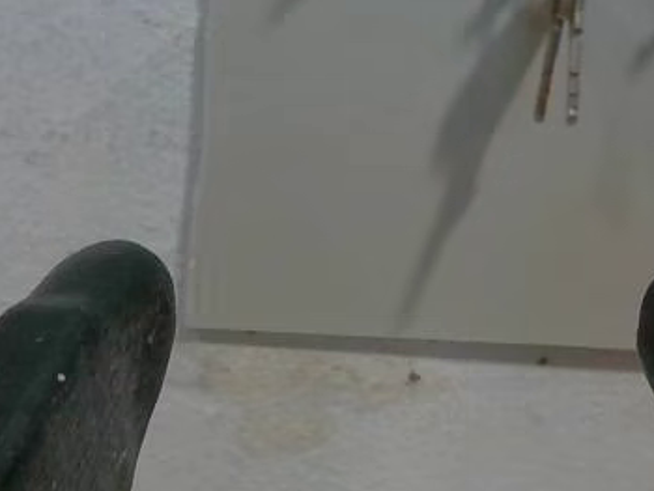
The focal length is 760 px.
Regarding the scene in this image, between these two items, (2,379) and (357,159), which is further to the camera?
(357,159)

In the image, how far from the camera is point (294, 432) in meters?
0.301

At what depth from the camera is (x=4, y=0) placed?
23.2cm

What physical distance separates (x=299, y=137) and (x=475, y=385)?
0.124 m

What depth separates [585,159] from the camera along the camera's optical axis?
271 millimetres

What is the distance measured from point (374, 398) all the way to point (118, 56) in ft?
0.515

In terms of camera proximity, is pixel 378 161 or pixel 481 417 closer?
pixel 378 161

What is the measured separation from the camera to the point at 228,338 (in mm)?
282

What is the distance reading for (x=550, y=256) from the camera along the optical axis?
28.5 cm

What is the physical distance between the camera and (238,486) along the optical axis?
0.306 meters

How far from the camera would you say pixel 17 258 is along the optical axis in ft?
0.858

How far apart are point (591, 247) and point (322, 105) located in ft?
0.380

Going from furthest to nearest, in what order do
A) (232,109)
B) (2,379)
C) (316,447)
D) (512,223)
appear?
(316,447) → (512,223) → (232,109) → (2,379)

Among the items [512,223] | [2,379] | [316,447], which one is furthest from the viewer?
[316,447]

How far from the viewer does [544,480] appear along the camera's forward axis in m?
0.327

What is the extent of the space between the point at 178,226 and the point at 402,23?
0.101m

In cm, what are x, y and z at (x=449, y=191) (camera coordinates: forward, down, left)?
(27.0, -1.9, -4.4)

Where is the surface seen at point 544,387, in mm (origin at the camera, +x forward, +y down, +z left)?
(309, 58, -88)

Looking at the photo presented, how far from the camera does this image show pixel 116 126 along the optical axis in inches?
9.82

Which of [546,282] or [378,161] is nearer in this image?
[378,161]

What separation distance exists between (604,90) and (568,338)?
0.323 feet

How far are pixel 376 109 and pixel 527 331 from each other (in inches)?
4.26

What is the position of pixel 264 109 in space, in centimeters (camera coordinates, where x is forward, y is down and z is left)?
(25.2, -4.5, 2.0)
